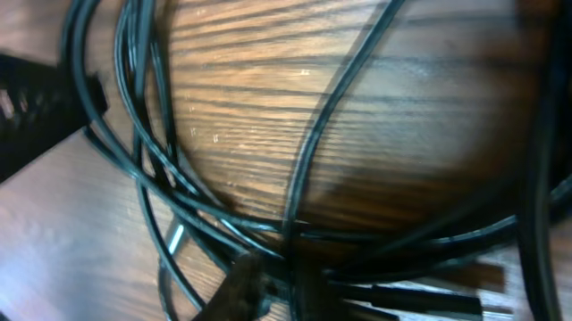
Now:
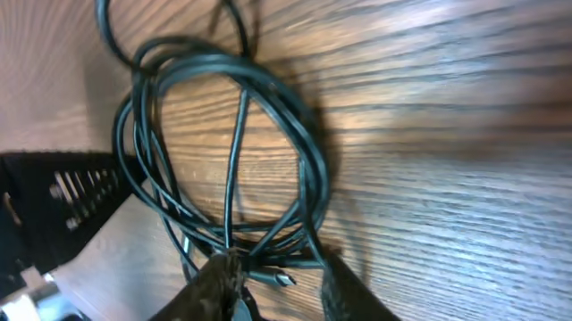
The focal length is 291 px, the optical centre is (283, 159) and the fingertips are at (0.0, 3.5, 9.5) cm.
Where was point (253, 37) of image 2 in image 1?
out of view
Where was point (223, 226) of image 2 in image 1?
[259, 222]
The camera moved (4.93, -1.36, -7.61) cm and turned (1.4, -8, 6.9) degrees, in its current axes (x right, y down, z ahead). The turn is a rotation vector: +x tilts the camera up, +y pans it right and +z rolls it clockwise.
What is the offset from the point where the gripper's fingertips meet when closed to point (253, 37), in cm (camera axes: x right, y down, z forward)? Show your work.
In image 1: out of view, so can't triangulate
Depth by eye ~ 13.2 cm
Right of the camera = (x - centre x) * depth / focal length = (253 - 283) * 13.2 / 291 = -1.4 cm
Down from the camera = (y - centre y) * depth / focal length = (37 - 159) * 13.2 / 291 = -5.5 cm
Offset = (right, down, depth) - fingertips = (-1.4, -5.5, 13.2) - (0.0, 3.5, 9.5) = (-1.4, -9.0, 3.7) cm
Would the fingertips close on that exact spot? no
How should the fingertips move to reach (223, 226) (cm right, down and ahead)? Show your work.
In image 1: (259, 222)
Lens distortion: small
With the camera's turn undone = (259, 222) rotated by (-1.4, 8, -6.9) degrees = (308, 229)
Shift in x = 308 - 223 = 85 px
Pixels from centre = 308 - 283 = 25 px
Depth = (focal length * move right - pixels from centre * move ahead) / shift = (291 * 4.93 - 25 * (-7.61)) / 85 = (1434.63 - (-190.25)) / 85 = 1624.88 / 85 = 19.1 cm
Right of the camera = (x - centre x) * depth / focal length = (223 - 283) * 19.1 / 291 = -3.9 cm
Down from the camera = (y - centre y) * depth / focal length = (226 - 159) * 19.1 / 291 = 4.4 cm
Offset = (right, down, depth) - fingertips = (-3.9, 4.4, 19.1) - (0.0, 3.5, 9.5) = (-3.9, 0.9, 9.6) cm
Would the fingertips close on that exact spot? no
